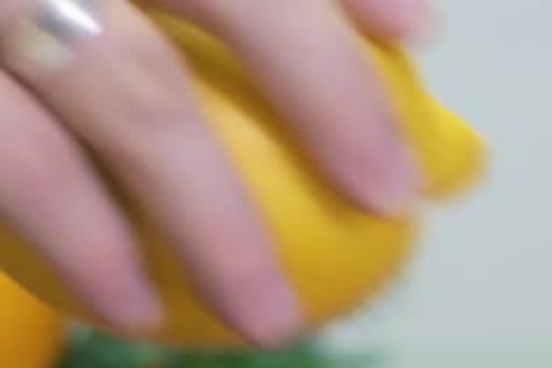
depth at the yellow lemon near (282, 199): 484 millimetres
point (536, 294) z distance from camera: 1009 millimetres
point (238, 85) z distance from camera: 486 millimetres
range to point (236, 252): 469 millimetres
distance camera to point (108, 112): 458 millimetres
